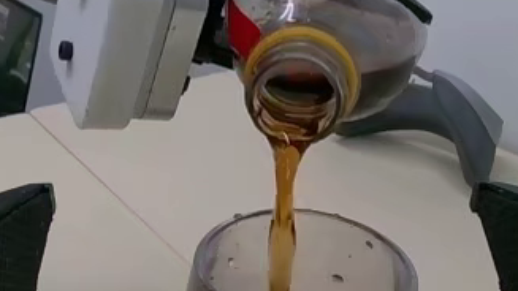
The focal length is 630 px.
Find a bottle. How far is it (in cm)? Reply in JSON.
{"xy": [327, 48], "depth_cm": 16.4}
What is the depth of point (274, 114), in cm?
17.0
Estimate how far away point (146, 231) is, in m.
0.48
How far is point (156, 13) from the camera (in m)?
0.15
